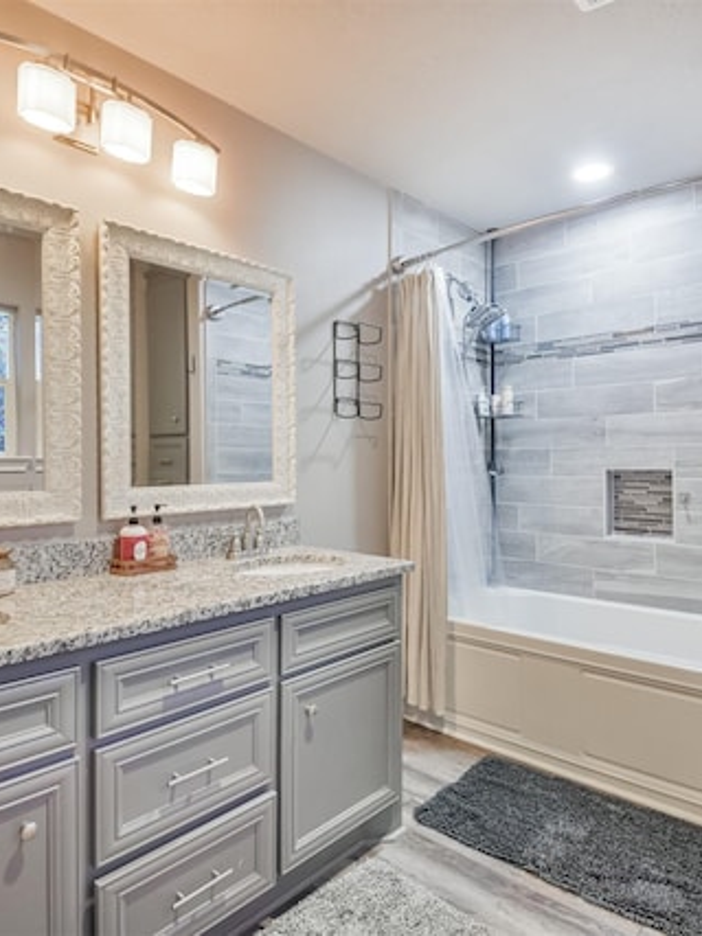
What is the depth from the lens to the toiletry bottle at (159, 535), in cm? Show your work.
Edges: (155, 504), (164, 558)
Physical size parallel to the image plane ≈ 17.5 cm
Apparent size = √((164 − 155)² + (558 − 504)²) = 55 px
Focal length ≈ 630 px
Depth = focal length × physical size ÷ apparent size = 630 × 17.5 ÷ 55 = 200.5 cm
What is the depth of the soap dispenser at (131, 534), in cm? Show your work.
Edges: (133, 505), (130, 563)
Physical size parallel to the image plane ≈ 17.7 cm
Apparent size = √((133 − 130)² + (563 − 505)²) = 58 px
Depth = focal length × physical size ÷ apparent size = 630 × 17.7 ÷ 58 = 192.3 cm
